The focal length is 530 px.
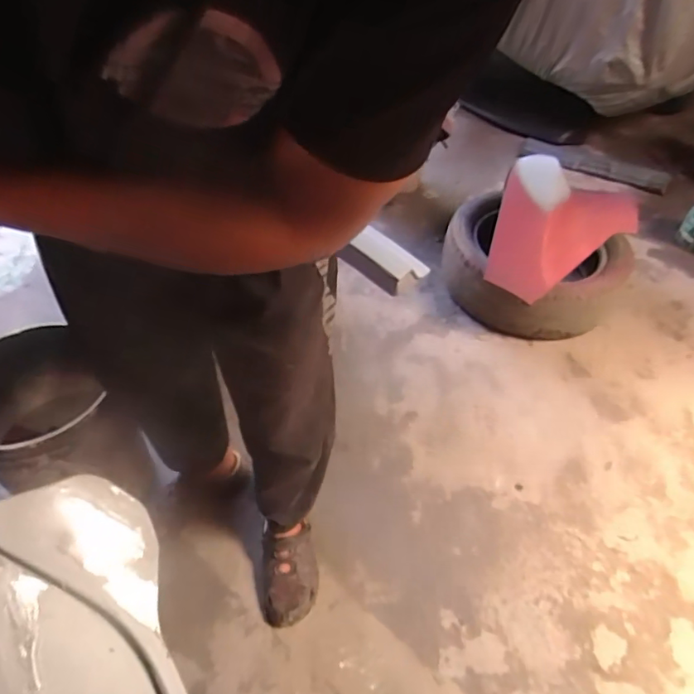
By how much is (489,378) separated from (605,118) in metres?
1.53

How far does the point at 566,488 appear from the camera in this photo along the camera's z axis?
1245 mm

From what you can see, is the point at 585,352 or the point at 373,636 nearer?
the point at 373,636

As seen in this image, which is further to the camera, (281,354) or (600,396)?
(600,396)

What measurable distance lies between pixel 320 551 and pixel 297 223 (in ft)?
2.99

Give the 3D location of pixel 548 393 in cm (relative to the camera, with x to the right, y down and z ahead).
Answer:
(54.9, 12.7, 144.0)

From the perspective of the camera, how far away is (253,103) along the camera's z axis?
274mm

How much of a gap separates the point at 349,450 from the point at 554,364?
662mm

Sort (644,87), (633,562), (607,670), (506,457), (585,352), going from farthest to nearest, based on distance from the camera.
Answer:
(644,87) → (585,352) → (506,457) → (633,562) → (607,670)

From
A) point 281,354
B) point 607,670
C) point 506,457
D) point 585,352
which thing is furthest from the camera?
point 585,352

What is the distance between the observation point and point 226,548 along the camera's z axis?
113.3 cm

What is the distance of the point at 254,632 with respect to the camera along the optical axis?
3.348 ft

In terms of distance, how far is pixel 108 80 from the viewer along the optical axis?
0.24 metres

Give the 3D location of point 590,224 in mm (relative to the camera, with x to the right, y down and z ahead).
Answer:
(675, -342, 1470)

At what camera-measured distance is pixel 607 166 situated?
84.45 inches

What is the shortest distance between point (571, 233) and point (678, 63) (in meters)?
1.11

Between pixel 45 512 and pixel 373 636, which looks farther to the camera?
pixel 373 636

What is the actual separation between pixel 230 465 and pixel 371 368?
47.0 cm

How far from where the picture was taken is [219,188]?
339 mm

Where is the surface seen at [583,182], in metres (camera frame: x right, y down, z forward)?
(0.971, -0.675, 2.173)

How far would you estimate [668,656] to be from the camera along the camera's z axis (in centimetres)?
98.9

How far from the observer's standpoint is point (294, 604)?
1.01 meters

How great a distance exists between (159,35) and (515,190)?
1.42 m
